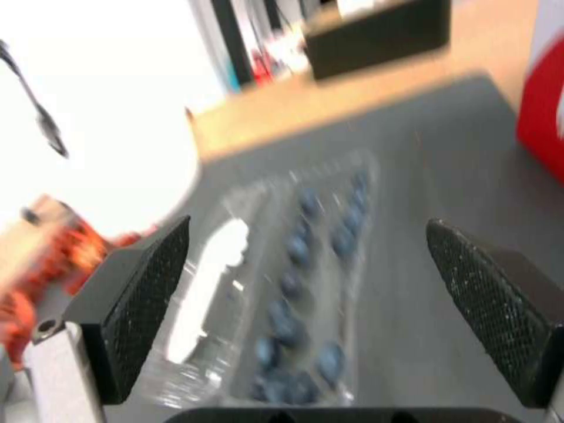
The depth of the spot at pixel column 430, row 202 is 10.8 in.
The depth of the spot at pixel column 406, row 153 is 13.1 in.
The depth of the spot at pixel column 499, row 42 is 16.1 in.
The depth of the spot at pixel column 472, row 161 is 11.3 in.
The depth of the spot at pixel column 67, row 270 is 17.5 in.
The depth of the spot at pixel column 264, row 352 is 9.1 in.
